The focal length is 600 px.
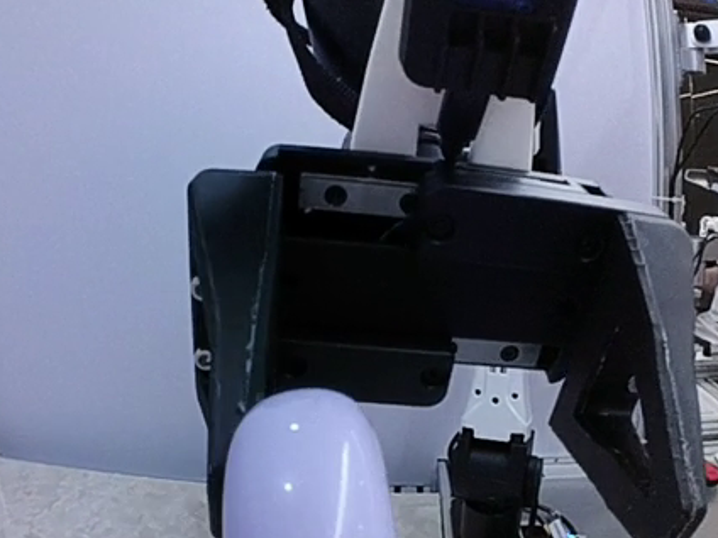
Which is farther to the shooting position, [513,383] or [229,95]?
[229,95]

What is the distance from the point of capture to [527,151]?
16.3 centimetres

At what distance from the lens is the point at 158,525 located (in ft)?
2.05

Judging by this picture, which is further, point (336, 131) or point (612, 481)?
point (336, 131)

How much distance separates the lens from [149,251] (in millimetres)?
770

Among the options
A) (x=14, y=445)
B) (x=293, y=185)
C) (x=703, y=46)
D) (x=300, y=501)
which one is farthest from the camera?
(x=14, y=445)

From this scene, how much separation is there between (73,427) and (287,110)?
0.57 metres

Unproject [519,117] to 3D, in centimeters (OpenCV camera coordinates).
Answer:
(4.4, -4.2, 15.7)

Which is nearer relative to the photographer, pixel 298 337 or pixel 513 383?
pixel 298 337

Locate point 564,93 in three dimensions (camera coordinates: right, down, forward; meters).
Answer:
(0.262, -0.221, 0.707)

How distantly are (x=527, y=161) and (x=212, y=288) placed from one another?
3.92 inches

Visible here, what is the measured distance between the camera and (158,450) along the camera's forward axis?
81.7 centimetres

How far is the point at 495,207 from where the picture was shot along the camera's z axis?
147 millimetres

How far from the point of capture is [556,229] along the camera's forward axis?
0.492 ft

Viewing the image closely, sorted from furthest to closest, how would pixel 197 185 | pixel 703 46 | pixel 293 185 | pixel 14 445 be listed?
1. pixel 14 445
2. pixel 703 46
3. pixel 293 185
4. pixel 197 185

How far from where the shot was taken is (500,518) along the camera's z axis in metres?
0.54

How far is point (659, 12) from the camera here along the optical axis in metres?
0.66

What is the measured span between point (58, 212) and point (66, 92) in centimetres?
17.2

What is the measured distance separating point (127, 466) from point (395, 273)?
2.679 ft

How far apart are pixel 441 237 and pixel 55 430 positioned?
0.88 meters

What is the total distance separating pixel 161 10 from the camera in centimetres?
71.8

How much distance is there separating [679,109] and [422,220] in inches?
27.08

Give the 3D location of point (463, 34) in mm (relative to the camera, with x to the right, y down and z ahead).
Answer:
(22, -48, 117)
